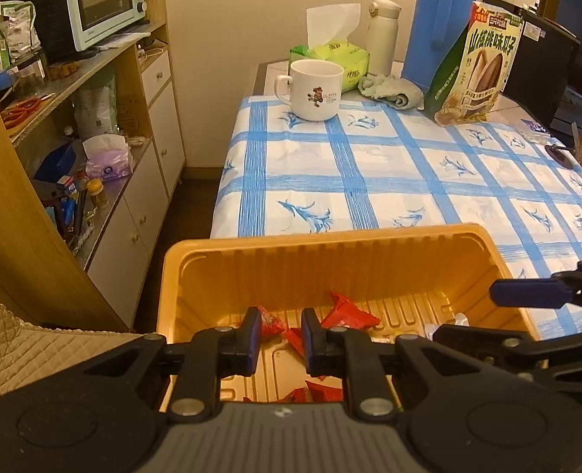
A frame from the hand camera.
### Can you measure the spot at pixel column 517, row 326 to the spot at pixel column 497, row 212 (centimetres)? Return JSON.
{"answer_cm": 22.9}

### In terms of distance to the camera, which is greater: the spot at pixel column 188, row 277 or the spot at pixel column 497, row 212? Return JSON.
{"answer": "spot at pixel column 497, row 212"}

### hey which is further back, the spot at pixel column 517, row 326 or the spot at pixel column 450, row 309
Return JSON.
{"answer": "spot at pixel column 450, row 309"}

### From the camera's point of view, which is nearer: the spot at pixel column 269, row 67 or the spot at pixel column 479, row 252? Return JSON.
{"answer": "spot at pixel column 479, row 252"}

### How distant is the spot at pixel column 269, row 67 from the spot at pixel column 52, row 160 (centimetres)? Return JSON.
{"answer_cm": 68.7}

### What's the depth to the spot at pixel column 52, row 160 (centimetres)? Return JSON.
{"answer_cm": 74.6}

